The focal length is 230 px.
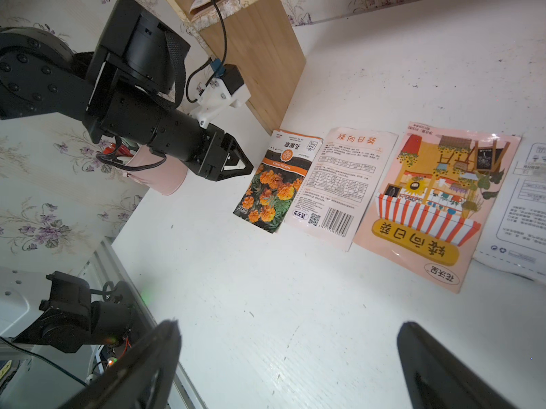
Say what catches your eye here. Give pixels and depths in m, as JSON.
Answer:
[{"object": "pink cup", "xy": [163, 177], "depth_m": 0.535}]

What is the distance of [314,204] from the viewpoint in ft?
1.112

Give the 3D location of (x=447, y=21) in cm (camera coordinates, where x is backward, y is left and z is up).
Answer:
(-35.2, -28.0, 27.4)

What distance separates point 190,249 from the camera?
0.445 m

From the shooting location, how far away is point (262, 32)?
0.394 meters

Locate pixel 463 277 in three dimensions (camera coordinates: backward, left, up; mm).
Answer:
(-214, -185, -66)

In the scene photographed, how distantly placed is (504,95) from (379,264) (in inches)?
9.58

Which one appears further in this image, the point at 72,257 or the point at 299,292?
the point at 72,257

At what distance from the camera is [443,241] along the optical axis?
0.234 m

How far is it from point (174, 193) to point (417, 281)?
0.520 m

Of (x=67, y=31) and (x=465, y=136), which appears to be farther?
(x=67, y=31)

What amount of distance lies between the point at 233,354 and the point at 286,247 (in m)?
0.149

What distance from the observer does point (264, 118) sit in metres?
0.426

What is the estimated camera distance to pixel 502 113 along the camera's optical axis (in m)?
0.255

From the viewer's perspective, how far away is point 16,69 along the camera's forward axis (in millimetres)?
194

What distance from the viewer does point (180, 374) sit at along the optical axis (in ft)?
1.114

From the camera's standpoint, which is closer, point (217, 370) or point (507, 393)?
point (507, 393)

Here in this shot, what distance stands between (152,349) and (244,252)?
0.291 meters
